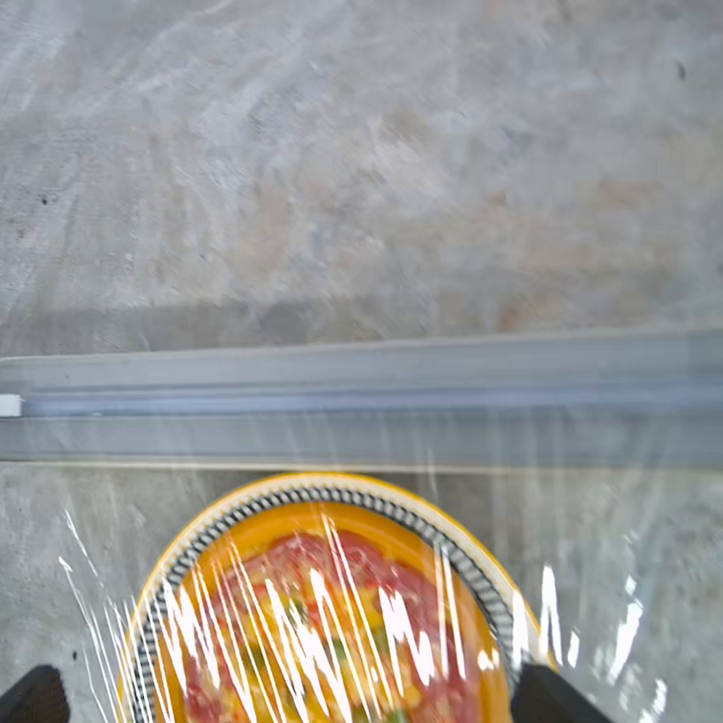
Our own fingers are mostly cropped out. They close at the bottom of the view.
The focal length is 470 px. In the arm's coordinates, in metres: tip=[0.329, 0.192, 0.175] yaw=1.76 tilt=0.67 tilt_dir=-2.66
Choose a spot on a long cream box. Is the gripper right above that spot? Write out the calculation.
Long cream box: pixel (383, 401)
Where the gripper would land: (367, 585)
Error right in the picture: about 0.012 m
Error up in the picture: about 0.077 m
Picture right, in the arm's axes = (cos(yaw), sin(yaw)) = (cos(1.76), sin(1.76)) = (-0.188, 0.982)
Picture up, in the arm's axes = (-sin(yaw), cos(yaw)) = (-0.982, -0.188)
Move = error right * picture right + error up * picture up = 0.012 * (-0.188, 0.982) + 0.077 * (-0.982, -0.188) = (-0.078, -0.003) m
Target = tip + move = (0.329, 0.192) + (-0.078, -0.003) = (0.251, 0.189) m
Length of the move = sqrt((-0.078)^2 + (-0.003)^2) = 0.078 m
Lined up (within 0.02 m)? 0.078 >= 0.02, so no
